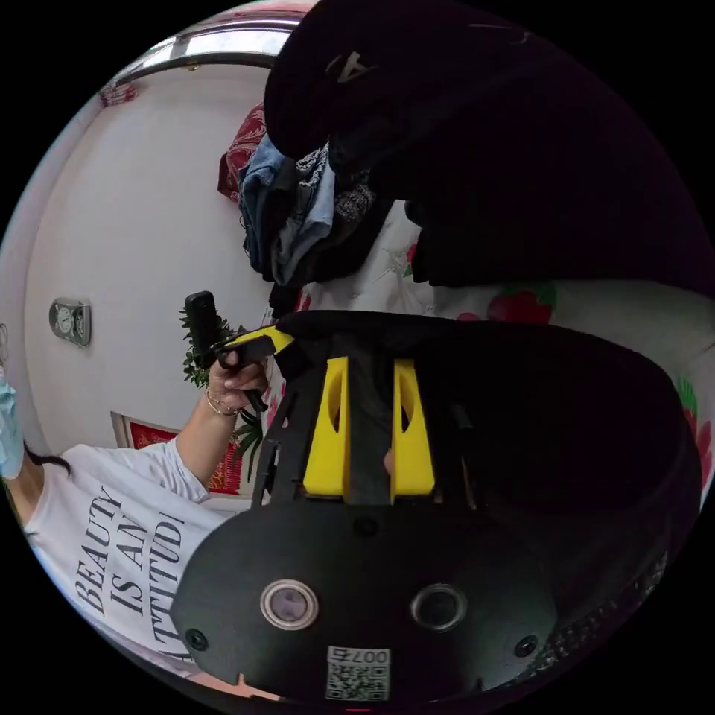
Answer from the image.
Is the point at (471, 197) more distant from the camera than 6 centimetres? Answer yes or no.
Yes.
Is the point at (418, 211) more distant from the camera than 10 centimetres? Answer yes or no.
Yes.
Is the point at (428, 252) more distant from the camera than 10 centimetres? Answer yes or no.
Yes.
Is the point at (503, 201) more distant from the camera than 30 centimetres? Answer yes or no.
No.
